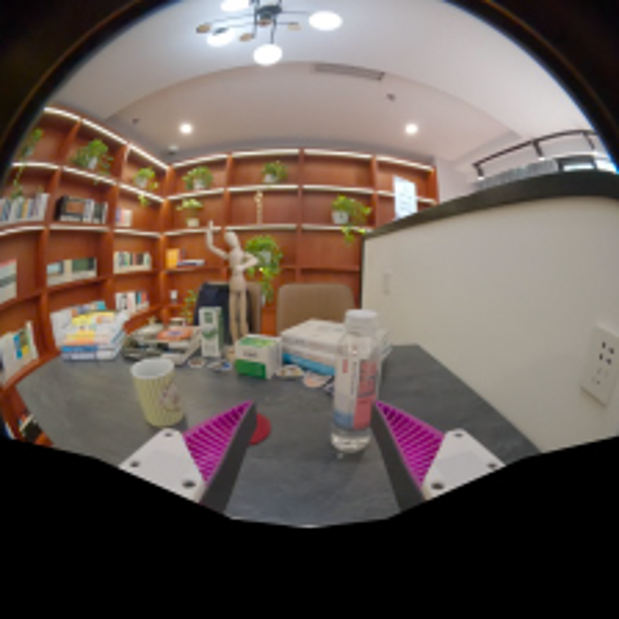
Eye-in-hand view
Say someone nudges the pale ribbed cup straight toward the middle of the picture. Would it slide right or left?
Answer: Right
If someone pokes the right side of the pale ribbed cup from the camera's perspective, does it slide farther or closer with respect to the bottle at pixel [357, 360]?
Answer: Farther
